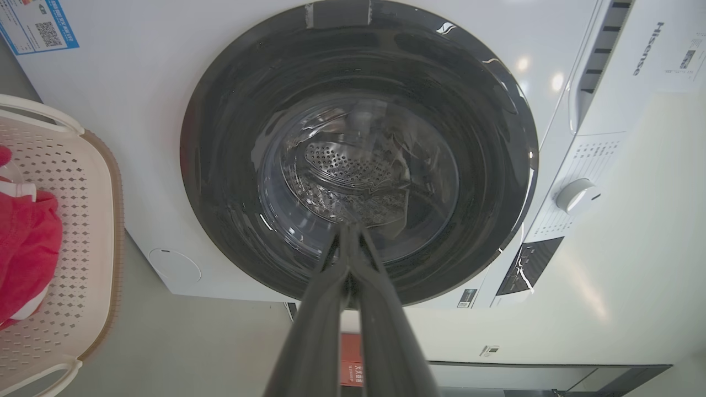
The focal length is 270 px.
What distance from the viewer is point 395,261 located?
0.469m

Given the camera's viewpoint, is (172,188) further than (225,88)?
Yes

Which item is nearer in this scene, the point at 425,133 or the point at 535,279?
the point at 425,133

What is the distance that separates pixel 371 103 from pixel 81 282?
0.441m

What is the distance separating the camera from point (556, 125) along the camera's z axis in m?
0.338

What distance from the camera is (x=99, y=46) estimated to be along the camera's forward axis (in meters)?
0.302

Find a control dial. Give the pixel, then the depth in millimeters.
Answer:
(573,195), 390 millimeters

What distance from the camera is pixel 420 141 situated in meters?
0.370

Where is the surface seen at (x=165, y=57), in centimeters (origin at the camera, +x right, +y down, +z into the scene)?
(-21.8, -15.9, 30.8)

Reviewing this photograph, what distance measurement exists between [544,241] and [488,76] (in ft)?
1.131

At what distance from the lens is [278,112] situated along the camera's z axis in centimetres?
33.8

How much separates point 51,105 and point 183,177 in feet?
0.663

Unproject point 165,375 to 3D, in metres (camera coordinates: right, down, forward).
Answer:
(-0.428, 0.429, 0.599)

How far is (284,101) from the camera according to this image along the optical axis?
326 millimetres

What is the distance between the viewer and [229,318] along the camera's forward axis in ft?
2.674

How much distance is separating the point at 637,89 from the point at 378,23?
33.1cm

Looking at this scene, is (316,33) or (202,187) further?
(202,187)

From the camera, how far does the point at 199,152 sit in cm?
35.5
